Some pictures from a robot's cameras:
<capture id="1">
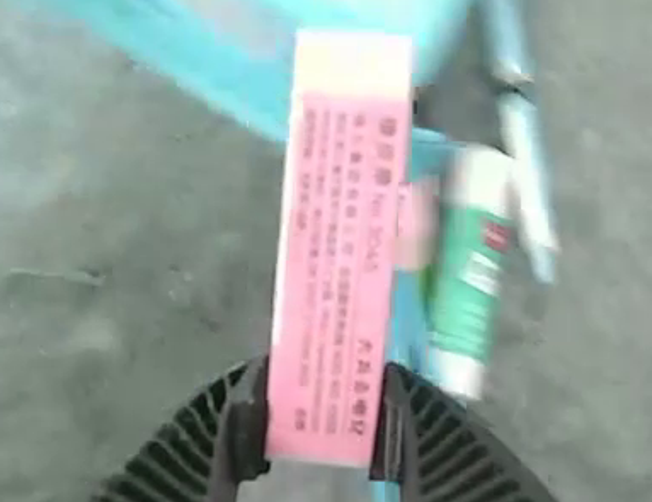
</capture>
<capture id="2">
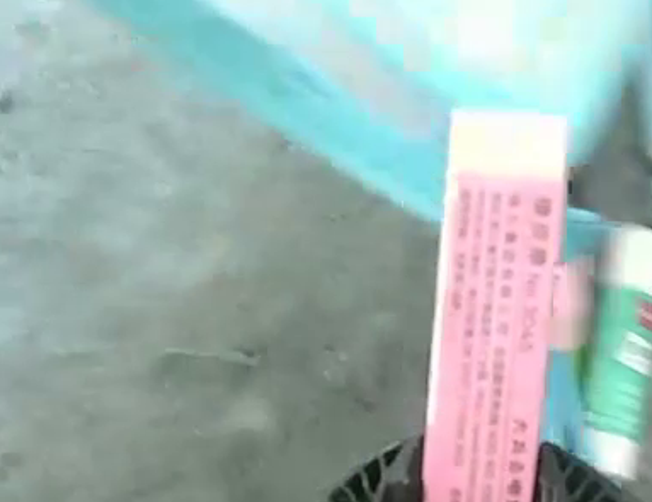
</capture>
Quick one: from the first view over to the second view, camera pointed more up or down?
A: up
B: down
A: up
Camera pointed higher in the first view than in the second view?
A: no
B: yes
A: no
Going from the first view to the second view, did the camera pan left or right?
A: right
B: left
B: left
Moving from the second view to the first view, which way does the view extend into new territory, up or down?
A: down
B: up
A: down
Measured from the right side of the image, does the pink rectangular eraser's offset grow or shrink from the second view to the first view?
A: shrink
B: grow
B: grow
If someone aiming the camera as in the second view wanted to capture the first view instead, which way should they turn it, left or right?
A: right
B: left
A: right
